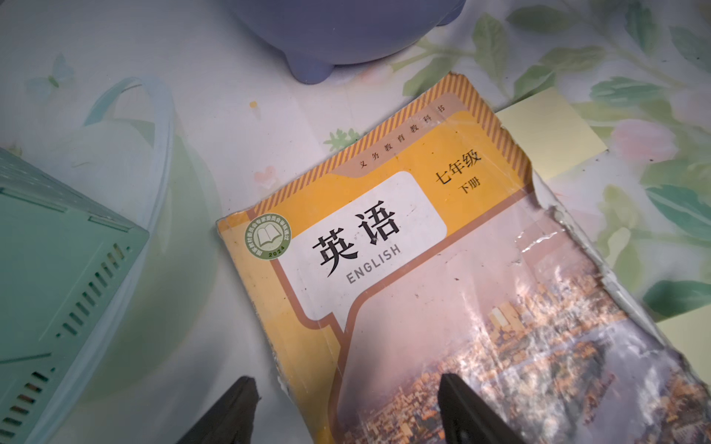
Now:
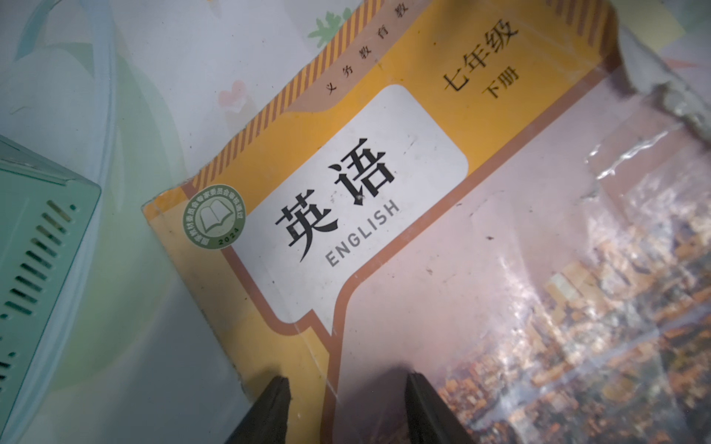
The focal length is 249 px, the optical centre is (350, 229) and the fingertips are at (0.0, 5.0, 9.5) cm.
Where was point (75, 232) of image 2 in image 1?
[124, 267]
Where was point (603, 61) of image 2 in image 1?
[525, 186]
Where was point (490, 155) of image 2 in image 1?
[461, 227]
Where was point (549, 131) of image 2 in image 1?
[496, 219]
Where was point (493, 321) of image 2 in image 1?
[454, 334]
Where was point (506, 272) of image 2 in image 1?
[465, 303]
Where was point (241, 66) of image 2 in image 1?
[273, 156]
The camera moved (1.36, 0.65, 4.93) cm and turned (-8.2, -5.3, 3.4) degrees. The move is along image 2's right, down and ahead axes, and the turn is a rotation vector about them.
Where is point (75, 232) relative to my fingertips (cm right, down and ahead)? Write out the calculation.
In image 1: (124, 267)
Lens distortion: small
Corrected for the turn = (124, 267) rotated by (8.2, 5.3, -3.4) degrees = (167, 241)
Disparity in x = 167 − 75 = 92 px
Pixels from centre = 167 − 350 = -183 px
Depth = (focal length × move right − pixels from centre × move ahead) / disparity = (249 × 1.36 − (-183) × 4.93) / 92 = (338.64 − (-902.19)) / 92 = 1240.83 / 92 = 13.5 cm
Right of the camera = (x − centre x) × depth / focal length = (75 − 350) × 13.5 / 249 = -14.9 cm
Down from the camera = (y − centre y) × depth / focal length = (232 − 229) × 13.5 / 249 = 0.2 cm
From the fingertips = (right, down, depth) − fingertips = (-14.9, 0.2, 13.5) − (0.0, 5.0, 9.5) = (-14.9, -4.8, 4.0) cm
Is that point where the fingertips would close? no
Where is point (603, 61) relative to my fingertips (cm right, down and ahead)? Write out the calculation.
In image 1: (525, 186)
Lens distortion: small, but non-square pixels can throw off triangulation
Depth ≈ 9.3 cm
Right of the camera ≈ 9.5 cm
Down from the camera ≈ -5.9 cm
From the fingertips = (right, down, depth) − fingertips = (9.5, -5.9, 9.3) − (0.0, 5.0, 9.5) = (9.5, -10.9, -0.2) cm
Is that point where the fingertips would close? no
